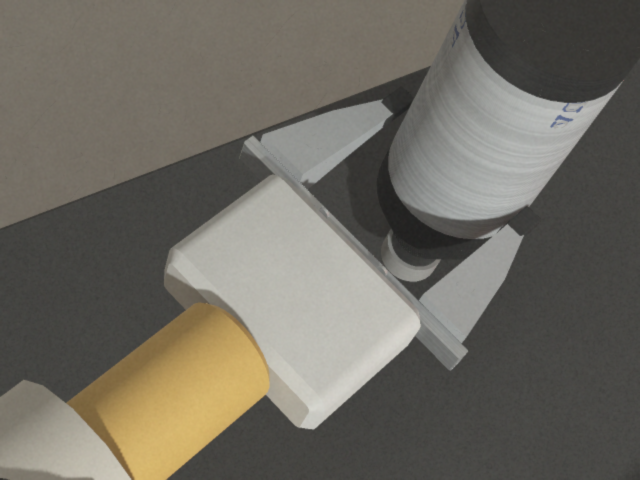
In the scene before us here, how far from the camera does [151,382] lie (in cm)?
44.7

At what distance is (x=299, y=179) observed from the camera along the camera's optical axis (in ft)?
1.706

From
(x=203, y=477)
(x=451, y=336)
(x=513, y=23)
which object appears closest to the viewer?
(x=513, y=23)

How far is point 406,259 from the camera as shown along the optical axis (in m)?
0.625

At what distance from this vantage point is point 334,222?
51.5 centimetres

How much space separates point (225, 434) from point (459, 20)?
0.272 m

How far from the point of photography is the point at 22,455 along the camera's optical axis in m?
0.409

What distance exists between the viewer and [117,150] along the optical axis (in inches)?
59.28

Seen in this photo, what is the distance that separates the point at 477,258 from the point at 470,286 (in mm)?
16

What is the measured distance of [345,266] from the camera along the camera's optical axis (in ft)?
1.628

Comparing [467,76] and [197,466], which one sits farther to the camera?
[197,466]

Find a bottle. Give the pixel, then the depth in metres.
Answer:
[497,120], 0.482 metres

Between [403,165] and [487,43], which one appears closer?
[487,43]

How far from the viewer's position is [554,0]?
46.8 centimetres

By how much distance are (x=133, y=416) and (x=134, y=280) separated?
0.797 feet

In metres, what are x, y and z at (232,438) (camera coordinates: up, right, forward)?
(-0.104, -0.046, 0.650)

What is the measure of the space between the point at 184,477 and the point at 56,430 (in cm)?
23.8

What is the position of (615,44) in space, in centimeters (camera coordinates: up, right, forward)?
(7.3, 11.0, 46.5)
